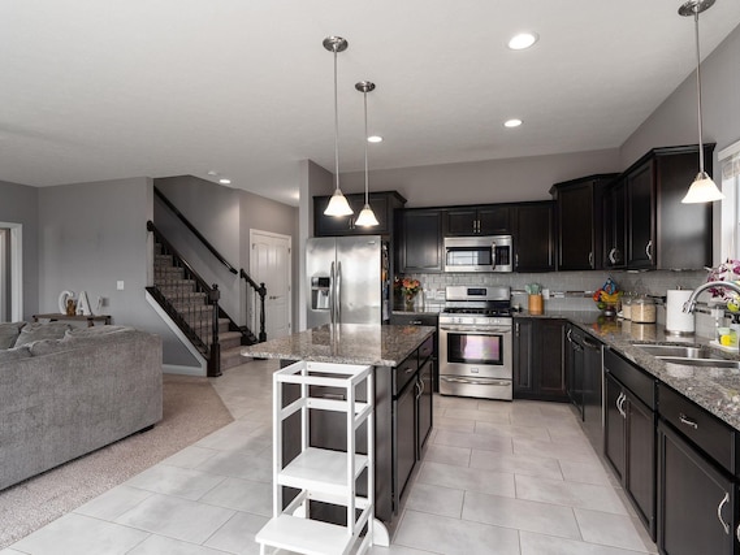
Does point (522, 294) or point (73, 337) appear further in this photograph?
point (522, 294)

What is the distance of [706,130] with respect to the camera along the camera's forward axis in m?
2.53

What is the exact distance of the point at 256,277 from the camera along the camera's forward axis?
6862 mm

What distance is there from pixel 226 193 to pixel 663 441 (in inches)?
252

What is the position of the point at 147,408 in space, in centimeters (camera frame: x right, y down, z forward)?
(-192, 114, 335)

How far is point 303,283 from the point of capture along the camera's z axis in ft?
14.8

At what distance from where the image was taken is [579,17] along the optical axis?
2.08 metres

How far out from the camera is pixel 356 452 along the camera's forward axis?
2.09 metres

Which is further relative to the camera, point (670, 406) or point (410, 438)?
point (410, 438)

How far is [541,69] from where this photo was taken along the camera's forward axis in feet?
8.57

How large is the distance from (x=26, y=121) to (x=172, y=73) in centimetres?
191

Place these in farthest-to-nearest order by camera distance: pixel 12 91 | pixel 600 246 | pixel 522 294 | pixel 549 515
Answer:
pixel 522 294
pixel 600 246
pixel 12 91
pixel 549 515

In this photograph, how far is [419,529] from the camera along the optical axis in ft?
6.72

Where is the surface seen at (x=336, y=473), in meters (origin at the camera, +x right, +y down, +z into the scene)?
(-0.16, 0.92, 1.80)

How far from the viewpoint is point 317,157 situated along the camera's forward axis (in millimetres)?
4571

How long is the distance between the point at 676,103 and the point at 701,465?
2769mm

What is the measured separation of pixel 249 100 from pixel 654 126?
135 inches

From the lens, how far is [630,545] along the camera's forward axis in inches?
75.3

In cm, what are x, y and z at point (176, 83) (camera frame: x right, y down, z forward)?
(-140, -140, 280)

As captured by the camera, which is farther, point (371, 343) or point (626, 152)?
point (626, 152)

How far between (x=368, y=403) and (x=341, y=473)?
338 mm

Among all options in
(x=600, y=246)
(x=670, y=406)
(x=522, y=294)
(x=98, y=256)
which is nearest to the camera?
(x=670, y=406)

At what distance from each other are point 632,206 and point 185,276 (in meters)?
6.35
